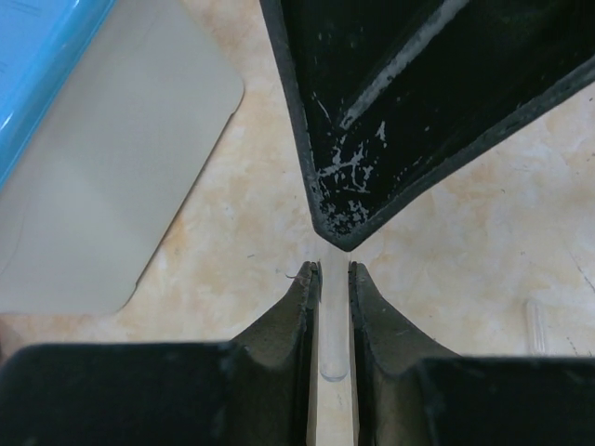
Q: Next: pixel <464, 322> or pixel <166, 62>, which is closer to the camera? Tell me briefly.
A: Between pixel <166, 62> and pixel <464, 322>, the nearer to the camera turns out to be pixel <464, 322>.
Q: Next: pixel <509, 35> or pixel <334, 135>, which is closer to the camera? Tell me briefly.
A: Between pixel <334, 135> and pixel <509, 35>, the nearer to the camera turns out to be pixel <509, 35>.
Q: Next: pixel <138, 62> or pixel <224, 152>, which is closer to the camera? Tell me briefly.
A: Between pixel <224, 152> and pixel <138, 62>, the nearer to the camera turns out to be pixel <138, 62>.
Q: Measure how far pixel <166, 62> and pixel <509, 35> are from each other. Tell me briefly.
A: In the real scene, pixel <166, 62> and pixel <509, 35> are separated by 312 mm, point to point.
